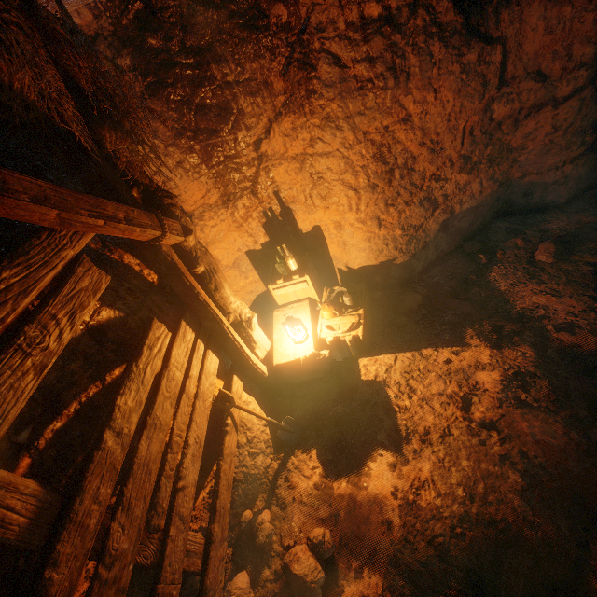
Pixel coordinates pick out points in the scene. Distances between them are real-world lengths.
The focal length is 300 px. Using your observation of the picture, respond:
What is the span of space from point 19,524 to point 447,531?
3042mm

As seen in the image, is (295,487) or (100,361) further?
(295,487)

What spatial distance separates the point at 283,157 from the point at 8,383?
12.3 feet

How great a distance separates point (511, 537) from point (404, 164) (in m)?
4.18

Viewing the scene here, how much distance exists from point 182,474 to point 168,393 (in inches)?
24.8

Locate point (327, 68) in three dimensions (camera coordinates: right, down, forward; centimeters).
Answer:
(33, -255, 331)

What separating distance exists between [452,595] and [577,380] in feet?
7.88

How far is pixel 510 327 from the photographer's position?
12.4ft

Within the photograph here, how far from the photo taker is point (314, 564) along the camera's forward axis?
9.22ft

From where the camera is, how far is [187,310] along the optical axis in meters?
3.08

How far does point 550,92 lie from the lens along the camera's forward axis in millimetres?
3693

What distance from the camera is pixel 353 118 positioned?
11.9ft

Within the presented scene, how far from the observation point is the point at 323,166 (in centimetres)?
399

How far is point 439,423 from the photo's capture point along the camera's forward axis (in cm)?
333

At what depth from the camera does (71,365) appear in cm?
217

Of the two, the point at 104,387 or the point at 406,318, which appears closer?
the point at 104,387

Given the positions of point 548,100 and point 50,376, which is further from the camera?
point 548,100

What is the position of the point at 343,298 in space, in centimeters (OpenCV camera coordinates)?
(64, -1, 423)

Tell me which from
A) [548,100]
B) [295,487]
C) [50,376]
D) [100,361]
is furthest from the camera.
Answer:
[548,100]

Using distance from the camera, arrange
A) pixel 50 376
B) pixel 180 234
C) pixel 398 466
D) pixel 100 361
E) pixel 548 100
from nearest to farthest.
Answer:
pixel 50 376 → pixel 100 361 → pixel 180 234 → pixel 398 466 → pixel 548 100

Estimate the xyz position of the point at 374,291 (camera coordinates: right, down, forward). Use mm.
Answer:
(1251, -115, 4910)

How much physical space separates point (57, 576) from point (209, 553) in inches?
50.2

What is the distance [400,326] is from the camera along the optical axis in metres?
4.31
